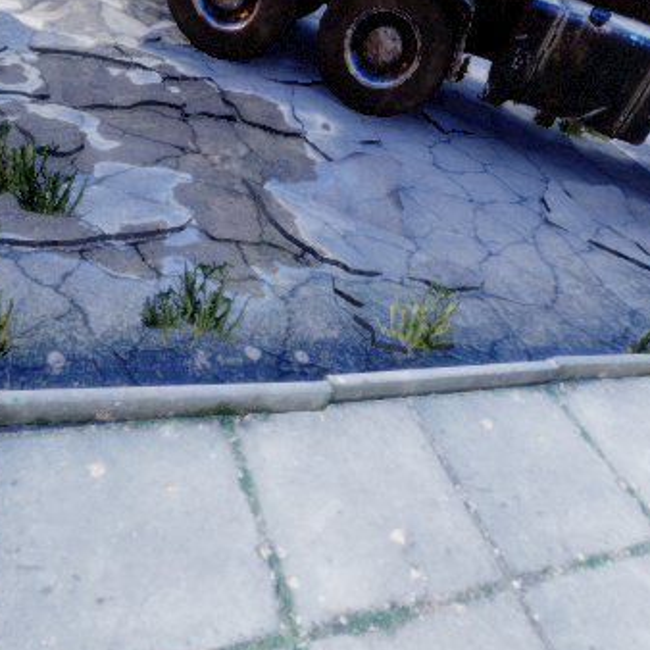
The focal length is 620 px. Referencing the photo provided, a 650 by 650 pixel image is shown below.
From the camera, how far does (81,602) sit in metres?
2.07

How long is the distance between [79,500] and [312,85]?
5.21 meters

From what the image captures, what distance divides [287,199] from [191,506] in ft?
8.59

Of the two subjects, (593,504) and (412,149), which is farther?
(412,149)

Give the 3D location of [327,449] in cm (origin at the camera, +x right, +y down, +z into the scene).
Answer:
(0, 57, 290)

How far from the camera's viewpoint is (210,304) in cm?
308

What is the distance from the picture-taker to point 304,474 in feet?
9.03

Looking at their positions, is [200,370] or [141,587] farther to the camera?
[200,370]

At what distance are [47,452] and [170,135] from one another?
299cm

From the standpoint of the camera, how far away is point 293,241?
3974 mm

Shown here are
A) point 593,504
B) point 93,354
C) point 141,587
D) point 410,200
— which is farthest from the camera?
point 410,200

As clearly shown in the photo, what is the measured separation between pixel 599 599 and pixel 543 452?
0.75m

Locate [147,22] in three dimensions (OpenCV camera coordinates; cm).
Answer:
(-186, -316, 614)

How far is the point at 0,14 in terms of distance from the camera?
5.33m

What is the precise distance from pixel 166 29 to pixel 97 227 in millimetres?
3703

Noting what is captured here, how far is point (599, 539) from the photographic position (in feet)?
9.95

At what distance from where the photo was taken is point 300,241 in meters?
3.98

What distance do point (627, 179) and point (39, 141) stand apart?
6112mm

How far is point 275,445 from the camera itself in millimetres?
2815

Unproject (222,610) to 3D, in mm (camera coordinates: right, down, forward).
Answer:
(-374, 1008, 2210)

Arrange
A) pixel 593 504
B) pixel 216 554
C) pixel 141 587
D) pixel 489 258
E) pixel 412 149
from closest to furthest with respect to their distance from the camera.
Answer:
pixel 141 587 < pixel 216 554 < pixel 593 504 < pixel 489 258 < pixel 412 149

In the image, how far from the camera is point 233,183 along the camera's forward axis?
14.4 feet

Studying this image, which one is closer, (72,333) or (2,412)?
(2,412)
